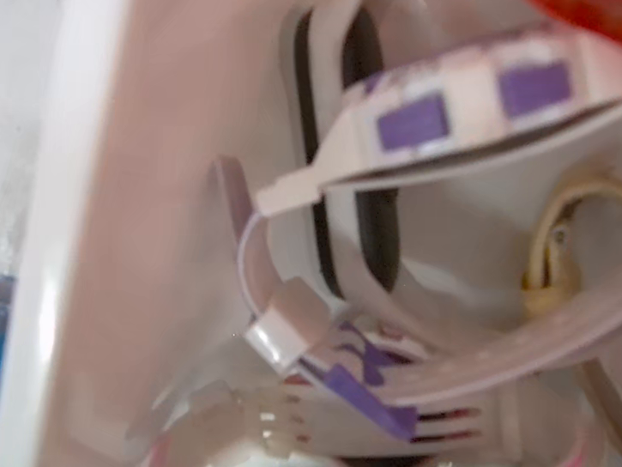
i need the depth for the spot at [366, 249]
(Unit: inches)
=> 3.7 in
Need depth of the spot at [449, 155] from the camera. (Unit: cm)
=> 6.9 cm
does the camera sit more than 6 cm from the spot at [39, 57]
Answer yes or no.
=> yes
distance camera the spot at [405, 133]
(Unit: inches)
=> 2.5 in
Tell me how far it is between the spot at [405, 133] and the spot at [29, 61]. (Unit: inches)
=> 3.4 in
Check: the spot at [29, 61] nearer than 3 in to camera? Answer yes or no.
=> no
